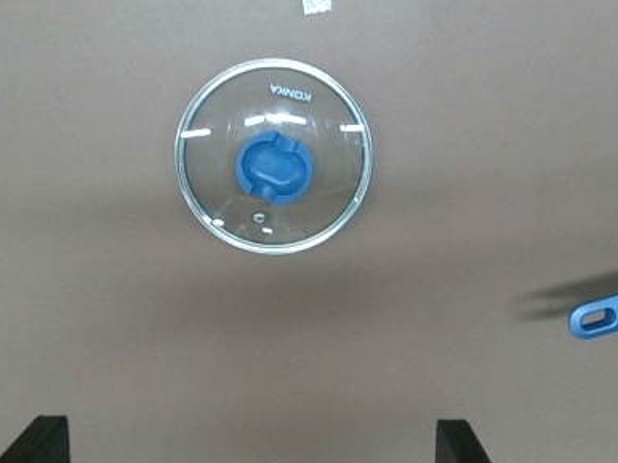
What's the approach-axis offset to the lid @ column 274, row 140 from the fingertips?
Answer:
34.2 cm more.
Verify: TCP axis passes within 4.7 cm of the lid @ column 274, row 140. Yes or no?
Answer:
no
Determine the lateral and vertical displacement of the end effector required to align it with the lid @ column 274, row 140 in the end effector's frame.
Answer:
You'd move 0.6 cm left and 7.7 cm up.
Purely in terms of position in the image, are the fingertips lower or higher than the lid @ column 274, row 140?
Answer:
In the image, the fingertips appear lower than the lid @ column 274, row 140.
